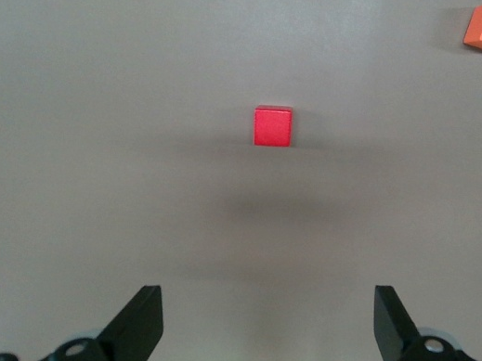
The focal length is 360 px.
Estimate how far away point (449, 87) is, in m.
0.506
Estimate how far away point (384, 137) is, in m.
0.526
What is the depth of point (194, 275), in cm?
58.5
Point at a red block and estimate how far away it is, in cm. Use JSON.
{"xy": [273, 121], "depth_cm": 47.3}
